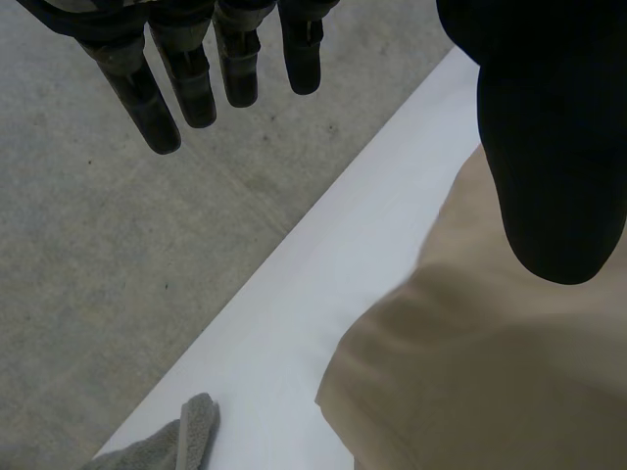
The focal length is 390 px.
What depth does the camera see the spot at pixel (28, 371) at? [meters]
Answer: about 0.578 meters
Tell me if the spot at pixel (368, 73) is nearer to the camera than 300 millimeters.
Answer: nope
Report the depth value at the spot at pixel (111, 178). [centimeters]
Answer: about 60.4 centimeters
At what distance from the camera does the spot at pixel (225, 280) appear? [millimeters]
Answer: about 687 millimeters
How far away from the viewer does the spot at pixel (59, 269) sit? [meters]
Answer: about 0.584 meters
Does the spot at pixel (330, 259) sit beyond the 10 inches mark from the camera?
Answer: yep
